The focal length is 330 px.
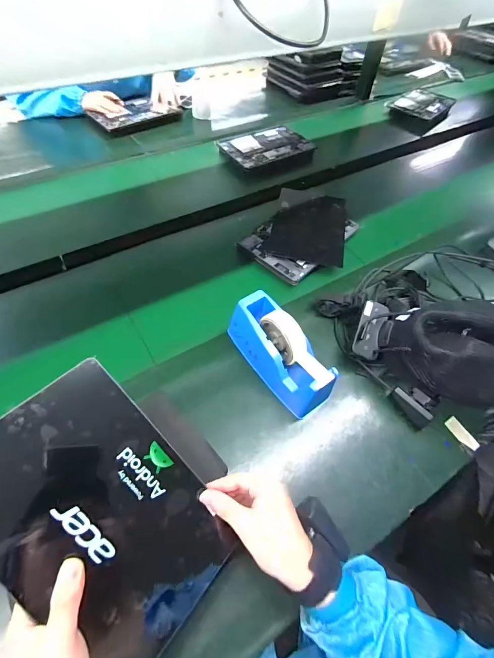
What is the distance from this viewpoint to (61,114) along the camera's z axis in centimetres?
105.0

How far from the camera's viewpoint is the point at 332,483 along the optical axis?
48.0 centimetres

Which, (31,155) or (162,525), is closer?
(162,525)

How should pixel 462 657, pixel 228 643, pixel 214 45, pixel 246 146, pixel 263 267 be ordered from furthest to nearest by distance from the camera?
pixel 246 146 → pixel 263 267 → pixel 228 643 → pixel 462 657 → pixel 214 45

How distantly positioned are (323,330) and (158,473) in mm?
402

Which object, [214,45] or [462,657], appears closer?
[214,45]

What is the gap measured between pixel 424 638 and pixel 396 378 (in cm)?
33.1

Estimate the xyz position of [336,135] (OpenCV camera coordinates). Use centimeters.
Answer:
(35.7, -77.1, 132.4)

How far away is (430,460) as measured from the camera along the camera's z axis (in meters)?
0.52

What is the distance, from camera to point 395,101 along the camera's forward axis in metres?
1.22

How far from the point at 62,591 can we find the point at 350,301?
0.56 meters

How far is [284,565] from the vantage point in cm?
32.4

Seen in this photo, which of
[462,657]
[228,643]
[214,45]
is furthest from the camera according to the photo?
[228,643]

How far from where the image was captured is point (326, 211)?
0.78 meters

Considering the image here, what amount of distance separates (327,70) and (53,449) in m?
1.45

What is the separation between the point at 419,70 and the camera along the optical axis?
153.3cm

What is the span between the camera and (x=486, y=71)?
1.72 metres

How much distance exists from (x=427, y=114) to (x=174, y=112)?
89.4 cm

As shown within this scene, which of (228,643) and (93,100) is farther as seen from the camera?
(93,100)

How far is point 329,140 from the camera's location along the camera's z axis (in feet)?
4.39

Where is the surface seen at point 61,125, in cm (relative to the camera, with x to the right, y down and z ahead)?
(-59.0, -64.8, 105.9)

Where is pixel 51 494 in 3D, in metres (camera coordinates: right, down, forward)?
(-0.176, 0.149, 0.300)

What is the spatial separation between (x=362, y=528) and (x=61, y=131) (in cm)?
132.0
